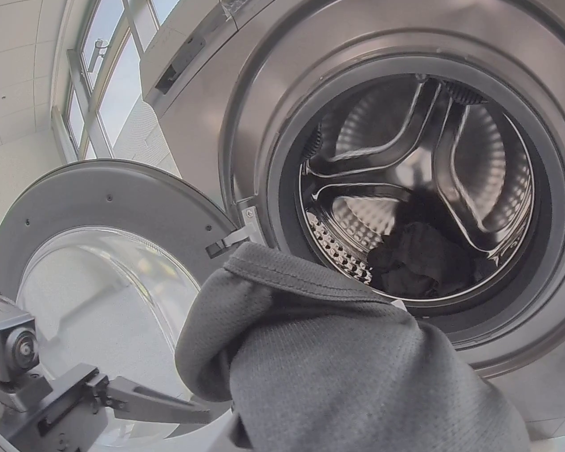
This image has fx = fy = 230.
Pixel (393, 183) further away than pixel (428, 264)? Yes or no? Yes.
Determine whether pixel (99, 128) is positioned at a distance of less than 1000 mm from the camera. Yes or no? No.
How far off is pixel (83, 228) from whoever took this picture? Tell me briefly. It's 228 mm away.
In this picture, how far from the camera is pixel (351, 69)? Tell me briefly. Roughly 168 mm.
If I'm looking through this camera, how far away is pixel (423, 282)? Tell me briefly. Pixel (423, 282) sits about 303 mm away.
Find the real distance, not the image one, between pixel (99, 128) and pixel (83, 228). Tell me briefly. Around 2501 mm.
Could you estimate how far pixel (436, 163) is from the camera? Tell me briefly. Looks like 380 mm.
